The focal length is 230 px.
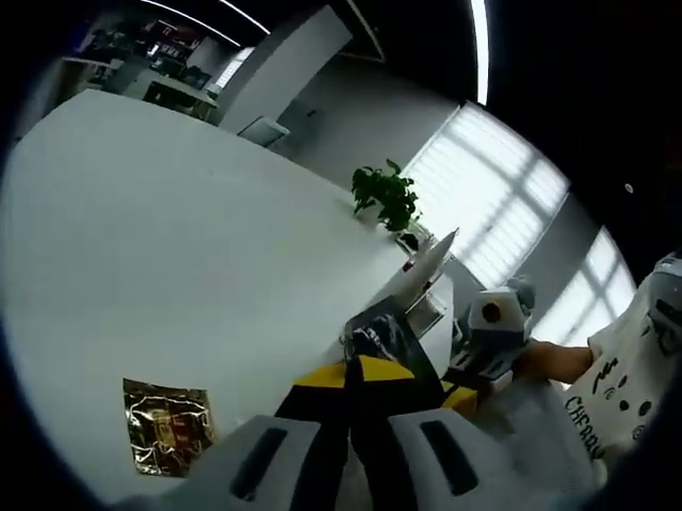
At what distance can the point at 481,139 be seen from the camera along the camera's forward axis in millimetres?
2154

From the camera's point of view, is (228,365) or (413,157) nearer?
(228,365)

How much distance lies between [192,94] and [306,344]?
2.539 metres

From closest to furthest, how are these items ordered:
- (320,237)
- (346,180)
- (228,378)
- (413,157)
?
(228,378), (320,237), (413,157), (346,180)

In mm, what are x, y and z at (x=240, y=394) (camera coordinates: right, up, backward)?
(-79, -104, -131)

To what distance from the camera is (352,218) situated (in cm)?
95.9

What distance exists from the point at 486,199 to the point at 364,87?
2291 mm

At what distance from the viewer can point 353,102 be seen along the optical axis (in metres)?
2.692

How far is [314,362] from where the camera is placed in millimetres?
207

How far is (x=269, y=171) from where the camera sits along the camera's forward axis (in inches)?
27.47

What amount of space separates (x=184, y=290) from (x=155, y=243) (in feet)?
0.224

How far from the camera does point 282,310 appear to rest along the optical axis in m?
0.244

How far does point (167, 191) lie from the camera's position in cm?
24.4

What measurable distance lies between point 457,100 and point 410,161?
1187 mm

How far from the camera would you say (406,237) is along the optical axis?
1.608 metres

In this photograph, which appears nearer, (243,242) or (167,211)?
(167,211)

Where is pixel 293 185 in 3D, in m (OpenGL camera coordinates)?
(-0.185, 0.244, -0.756)

